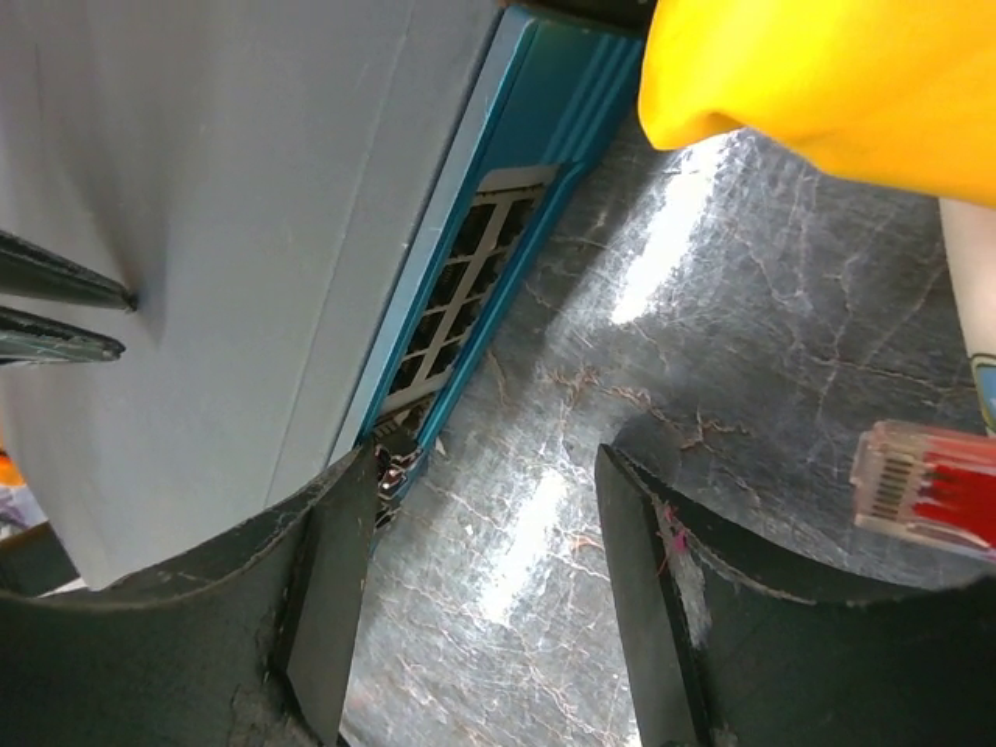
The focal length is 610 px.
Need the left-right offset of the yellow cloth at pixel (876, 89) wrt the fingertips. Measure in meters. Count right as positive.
0.040
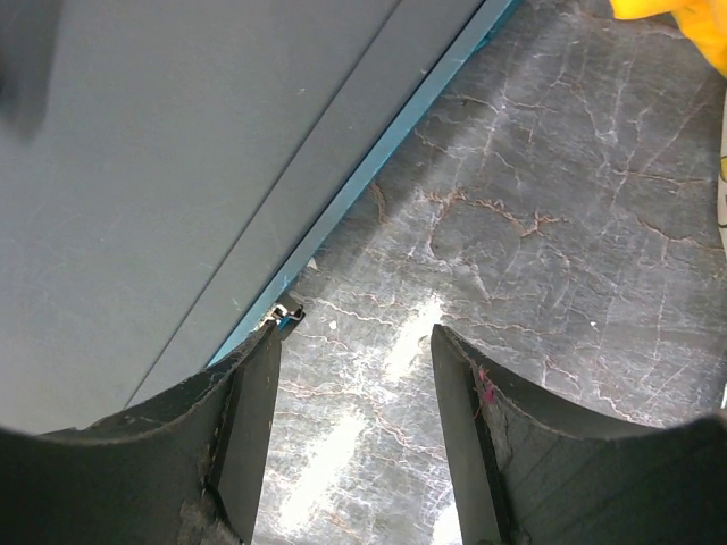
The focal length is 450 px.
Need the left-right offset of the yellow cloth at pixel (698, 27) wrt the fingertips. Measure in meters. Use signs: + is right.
0.093
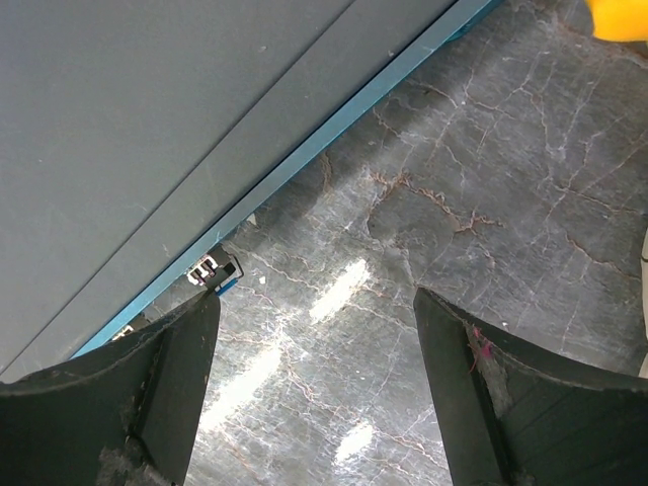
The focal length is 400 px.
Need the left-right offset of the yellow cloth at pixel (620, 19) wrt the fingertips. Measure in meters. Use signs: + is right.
0.068
